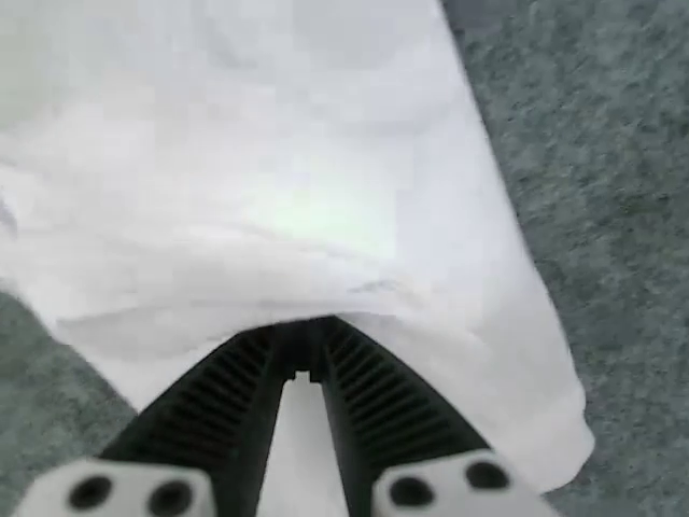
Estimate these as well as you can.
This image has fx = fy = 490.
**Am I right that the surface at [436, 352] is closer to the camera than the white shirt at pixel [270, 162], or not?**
no

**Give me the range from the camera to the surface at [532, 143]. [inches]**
Around 5.3 inches.

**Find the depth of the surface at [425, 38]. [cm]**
It's about 12.1 centimetres away.

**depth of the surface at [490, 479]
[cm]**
About 7.9 centimetres.

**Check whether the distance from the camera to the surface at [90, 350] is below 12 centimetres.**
no

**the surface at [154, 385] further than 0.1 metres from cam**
yes

